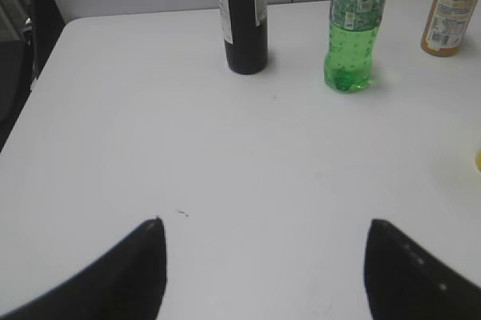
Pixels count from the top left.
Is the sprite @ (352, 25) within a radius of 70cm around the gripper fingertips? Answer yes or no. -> Yes.
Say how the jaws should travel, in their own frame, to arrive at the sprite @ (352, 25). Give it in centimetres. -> 9.8cm to the right, then 4.5cm up, then 33.9cm forward.
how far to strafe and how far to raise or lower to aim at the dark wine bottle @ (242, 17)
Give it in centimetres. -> 2.2cm to the left, then 5.2cm up.
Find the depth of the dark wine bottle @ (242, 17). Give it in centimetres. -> About 46.5cm.
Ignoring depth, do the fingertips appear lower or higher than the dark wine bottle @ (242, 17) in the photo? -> Lower.
